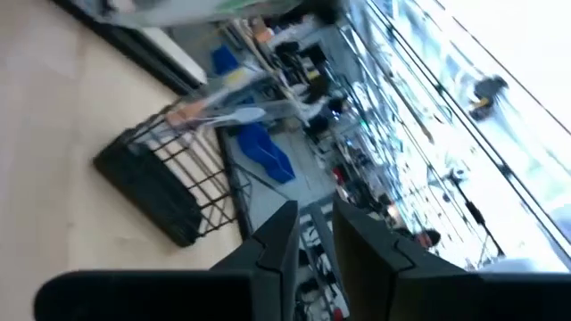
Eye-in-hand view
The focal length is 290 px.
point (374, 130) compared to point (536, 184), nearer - Point (536, 184).
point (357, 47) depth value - 4.49 meters.
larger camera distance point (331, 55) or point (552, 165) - Point (331, 55).
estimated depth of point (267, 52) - 2.73 meters.
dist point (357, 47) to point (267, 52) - 2.30 meters.
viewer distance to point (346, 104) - 4.37 meters.
